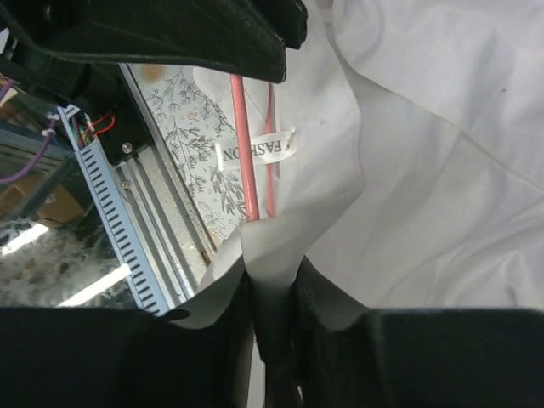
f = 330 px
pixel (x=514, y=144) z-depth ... 34.8cm
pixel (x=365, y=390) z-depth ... 3.3cm
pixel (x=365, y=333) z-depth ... 3.3cm
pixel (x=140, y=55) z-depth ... 10.5cm
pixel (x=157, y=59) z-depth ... 10.5cm
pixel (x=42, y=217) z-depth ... 48.7cm
